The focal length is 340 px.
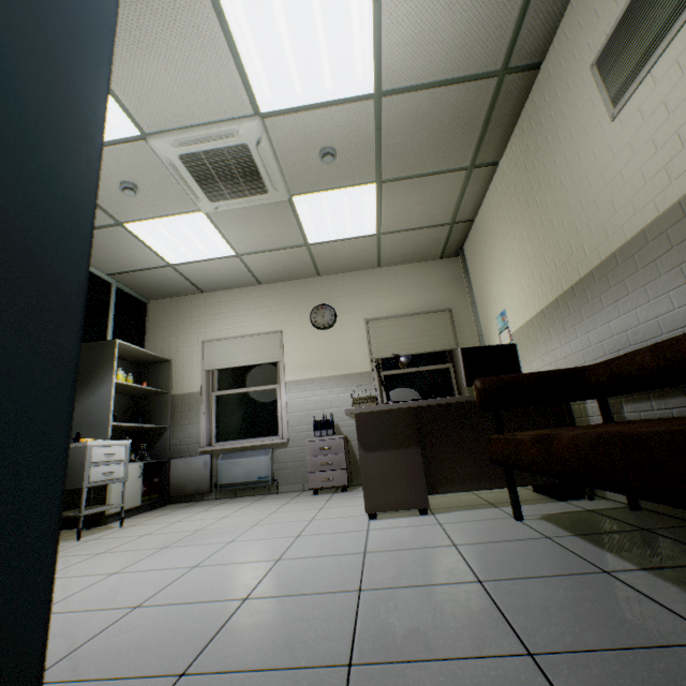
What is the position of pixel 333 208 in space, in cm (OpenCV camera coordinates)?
(-11, -161, 411)

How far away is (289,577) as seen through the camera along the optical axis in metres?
1.69

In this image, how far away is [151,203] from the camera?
3713mm

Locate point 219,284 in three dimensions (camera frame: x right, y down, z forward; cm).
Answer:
(-204, -96, 564)

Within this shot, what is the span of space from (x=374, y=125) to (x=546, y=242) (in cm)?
183

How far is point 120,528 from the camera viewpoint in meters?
3.45

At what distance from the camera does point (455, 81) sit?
109 inches

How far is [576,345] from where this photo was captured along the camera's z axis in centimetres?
273

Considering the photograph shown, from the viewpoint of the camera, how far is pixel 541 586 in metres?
1.32

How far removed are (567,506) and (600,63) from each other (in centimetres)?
291

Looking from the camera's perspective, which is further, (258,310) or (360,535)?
(258,310)

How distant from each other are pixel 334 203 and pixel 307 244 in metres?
0.94

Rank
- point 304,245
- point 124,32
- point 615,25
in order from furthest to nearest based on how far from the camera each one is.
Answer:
point 304,245, point 124,32, point 615,25

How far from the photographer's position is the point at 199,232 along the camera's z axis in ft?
14.0

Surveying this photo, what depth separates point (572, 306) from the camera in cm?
271

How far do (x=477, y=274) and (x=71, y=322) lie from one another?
5004mm

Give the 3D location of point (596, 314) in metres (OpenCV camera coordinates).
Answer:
(1.81, -0.20, 2.44)

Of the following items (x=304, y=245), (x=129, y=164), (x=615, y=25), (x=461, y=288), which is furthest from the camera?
(x=461, y=288)

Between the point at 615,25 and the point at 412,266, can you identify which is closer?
the point at 615,25

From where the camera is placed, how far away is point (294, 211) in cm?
411

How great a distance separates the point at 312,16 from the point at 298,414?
4380 mm

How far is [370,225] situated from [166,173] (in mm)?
2385

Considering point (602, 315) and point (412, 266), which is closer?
point (602, 315)
